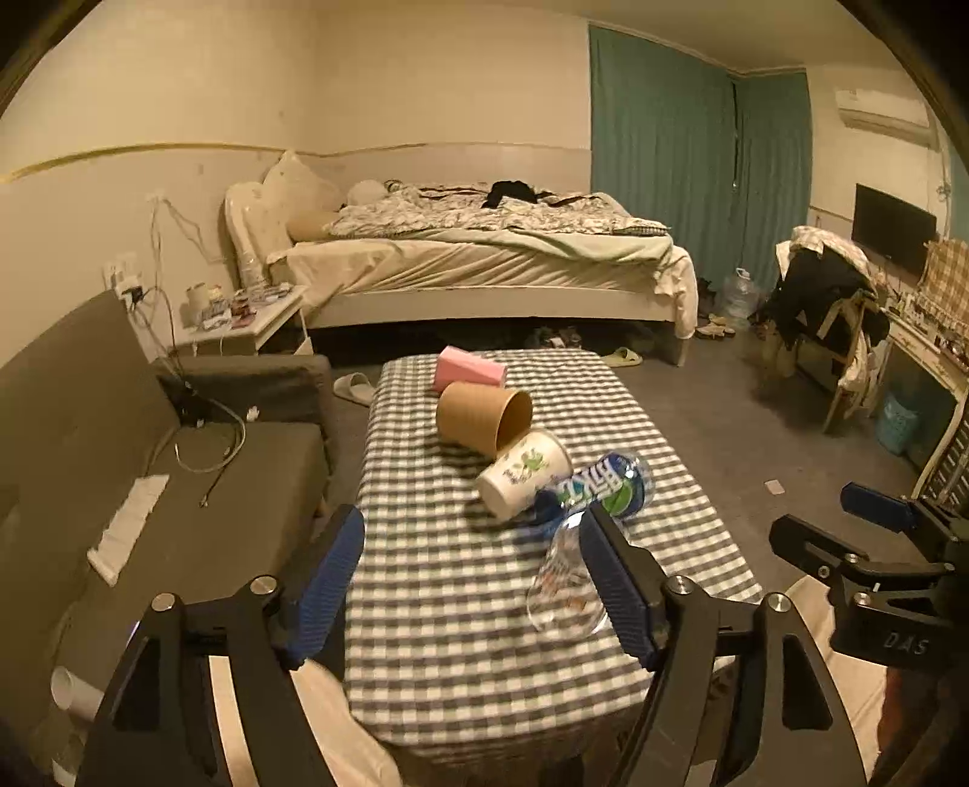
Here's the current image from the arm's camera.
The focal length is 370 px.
Q1. the pink box vs the white paper cup at (536, 460), which is further away
A) the pink box
B) the white paper cup
A1. A

Q2. Give an estimate of the overall length of the white paper cup at (536, 460).
A) 0.9 cm
B) 2.0 cm
C) 9.6 cm
D) 4.4 cm
A2. C

Q3. What's the distance to the brown paper cup at (486, 419) from the camera position?
A) 316.2 cm
B) 158.1 cm
C) 39.5 cm
D) 79.1 cm
A3. C

